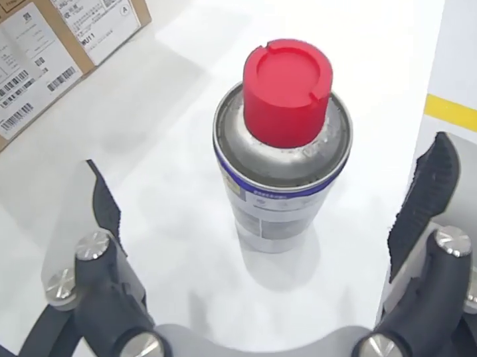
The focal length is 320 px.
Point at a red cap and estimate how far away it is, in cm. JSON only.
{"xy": [287, 89], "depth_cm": 11.3}
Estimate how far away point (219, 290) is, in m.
0.26
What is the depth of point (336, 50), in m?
0.38
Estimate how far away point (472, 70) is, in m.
1.21
